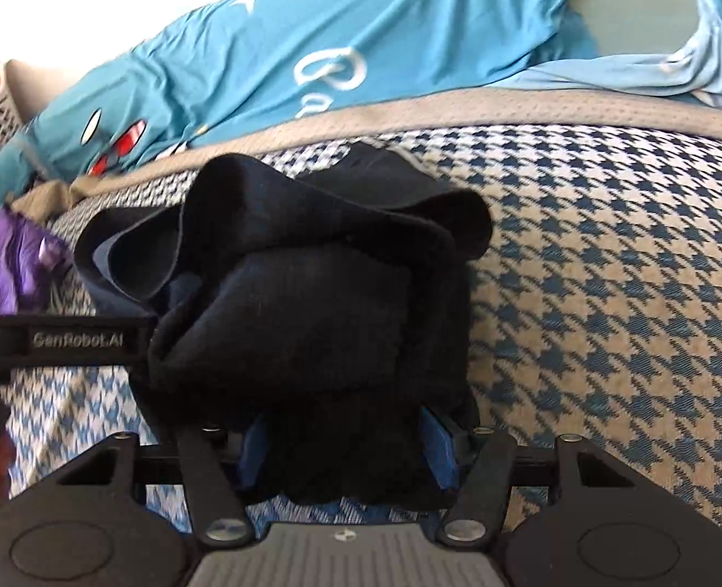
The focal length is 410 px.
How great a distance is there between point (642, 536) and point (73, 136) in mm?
754

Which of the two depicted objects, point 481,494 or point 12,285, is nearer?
point 481,494

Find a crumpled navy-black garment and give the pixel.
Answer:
[320, 286]

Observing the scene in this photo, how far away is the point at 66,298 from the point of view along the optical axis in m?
0.365

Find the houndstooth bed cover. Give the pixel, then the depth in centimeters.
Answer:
[641,291], 18.8 centimeters

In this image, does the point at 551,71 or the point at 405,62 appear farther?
the point at 405,62

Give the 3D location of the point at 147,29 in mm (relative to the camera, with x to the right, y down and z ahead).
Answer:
(-309, -400, 449)

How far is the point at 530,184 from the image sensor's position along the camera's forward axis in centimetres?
25.9

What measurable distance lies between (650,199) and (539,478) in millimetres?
234

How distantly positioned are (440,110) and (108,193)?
475 millimetres

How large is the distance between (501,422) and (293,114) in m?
0.357

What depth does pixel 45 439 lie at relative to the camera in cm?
23.5

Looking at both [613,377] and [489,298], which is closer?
[613,377]

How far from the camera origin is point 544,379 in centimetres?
18.2

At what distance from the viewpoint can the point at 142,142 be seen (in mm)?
475

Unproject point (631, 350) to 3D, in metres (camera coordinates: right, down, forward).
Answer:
(0.138, 0.027, 0.173)

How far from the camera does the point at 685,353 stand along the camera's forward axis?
160 mm

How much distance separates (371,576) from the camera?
0.047 metres

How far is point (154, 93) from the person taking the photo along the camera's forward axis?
1.385ft
